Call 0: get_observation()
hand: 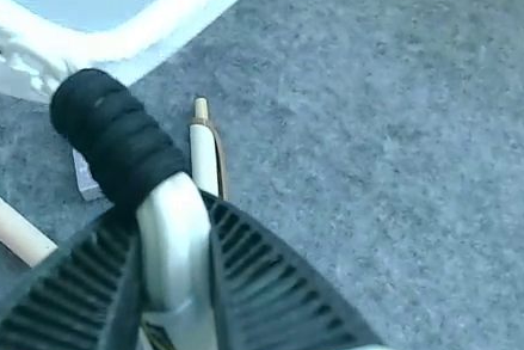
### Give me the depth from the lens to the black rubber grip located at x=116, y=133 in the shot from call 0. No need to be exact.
Around 109 mm.

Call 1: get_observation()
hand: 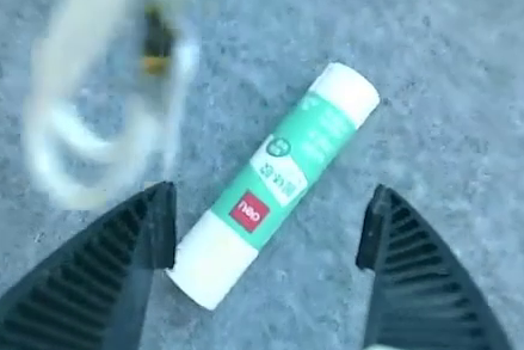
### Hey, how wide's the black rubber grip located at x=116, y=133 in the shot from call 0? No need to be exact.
It's about 16 mm across.

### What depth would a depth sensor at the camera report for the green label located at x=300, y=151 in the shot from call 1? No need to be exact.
Around 159 mm.

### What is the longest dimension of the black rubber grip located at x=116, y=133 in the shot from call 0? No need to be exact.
I'd put the black rubber grip located at x=116, y=133 in the shot from call 0 at 29 mm.

